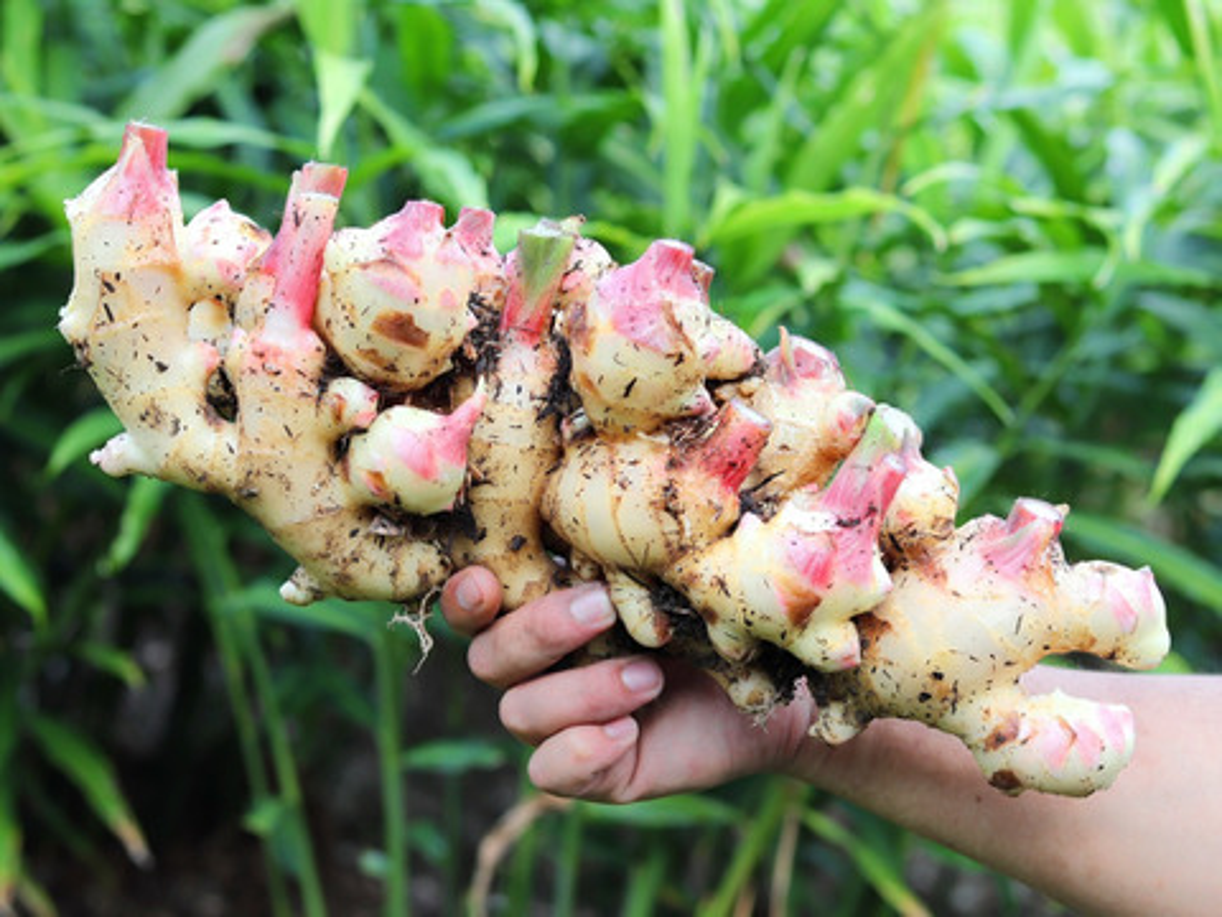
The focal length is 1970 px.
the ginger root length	29.6 centimetres
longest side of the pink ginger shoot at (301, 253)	4.7 centimetres
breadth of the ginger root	10.1 centimetres
